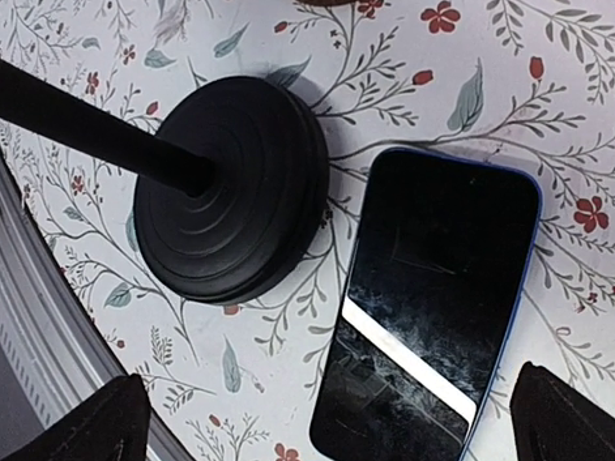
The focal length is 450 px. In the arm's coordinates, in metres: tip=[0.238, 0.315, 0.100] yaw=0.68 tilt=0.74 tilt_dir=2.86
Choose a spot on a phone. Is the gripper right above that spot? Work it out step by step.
Phone: at (447, 226)
Spot straight below the gripper: (424, 331)
Gap right in the picture ≈ 0.010 m
Gap up in the picture ≈ 0.041 m
Picture right, in the arm's axes = (cos(yaw), sin(yaw)) = (cos(0.68), sin(0.68)) = (0.778, 0.629)
Picture up, in the arm's axes = (-sin(yaw), cos(yaw)) = (-0.629, 0.778)
Move = gap right × picture right + gap up × picture up = 0.010 × (0.778, 0.629) + 0.041 × (-0.629, 0.778) = (-0.018, 0.038) m
Target = tip + move = (0.238, 0.315) + (-0.018, 0.038) = (0.220, 0.353) m
Length of the move = √((-0.018)² + 0.038²) = 0.042 m
Lined up (within 0.02 m)? 0.042 ≥ 0.02, so no
